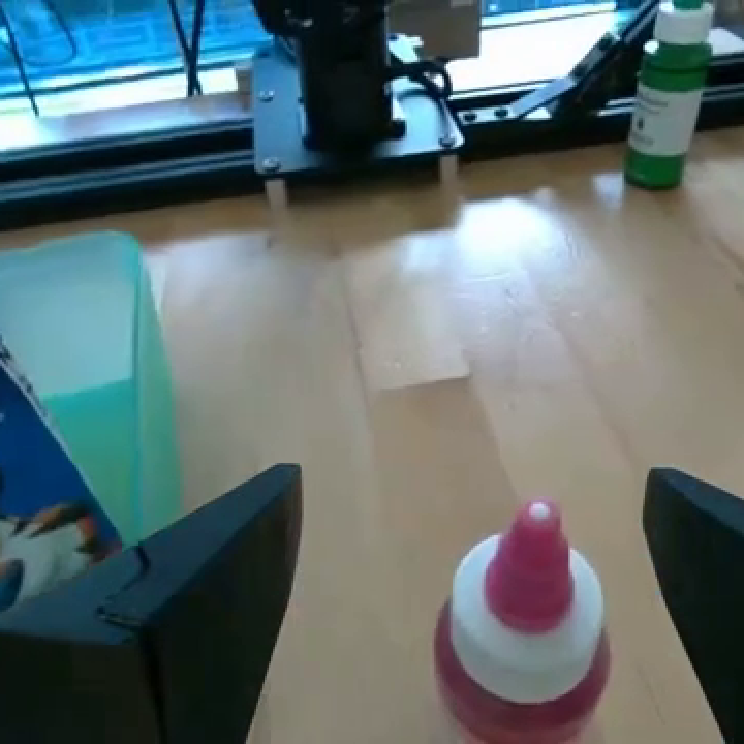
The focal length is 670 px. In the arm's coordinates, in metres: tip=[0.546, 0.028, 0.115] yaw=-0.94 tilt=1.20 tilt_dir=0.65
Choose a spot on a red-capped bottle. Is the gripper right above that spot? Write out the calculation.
Red-capped bottle: pixel (519, 629)
Where the gripper would land: (471, 560)
Offset right in the image ~ 0.007 m
Offset up in the image ~ -0.013 m
Image right, in the arm's axes = (cos(yaw), sin(yaw)) = (cos(-0.94), sin(-0.94)) = (0.590, -0.808)
Image up, in the arm's axes = (-sin(yaw), cos(yaw)) = (0.808, 0.590)
Move = offset right * image right + offset up * image up = 0.007 * (0.590, -0.808) + (-0.013) * (0.808, 0.590) = (-0.006, -0.013) m
New position = tip + move = (0.546, 0.028) + (-0.006, -0.013) = (0.540, 0.015) m
Length of the move = sqrt((-0.006)**2 + (-0.013)**2) = 0.014 m
Lined up (within 0.02 m)? 0.014 < 0.02, so yes
